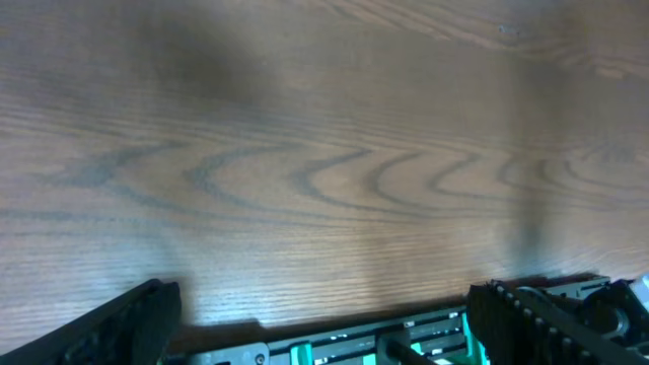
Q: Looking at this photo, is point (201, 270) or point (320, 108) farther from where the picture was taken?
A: Point (320, 108).
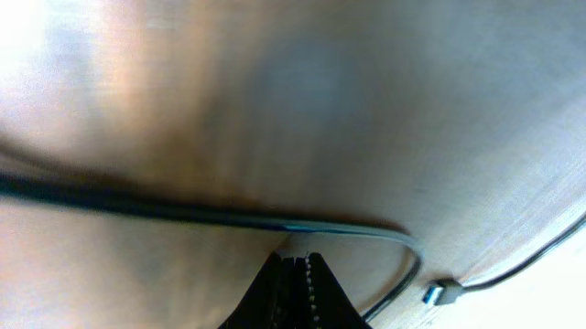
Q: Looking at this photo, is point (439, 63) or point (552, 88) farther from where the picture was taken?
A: Point (552, 88).
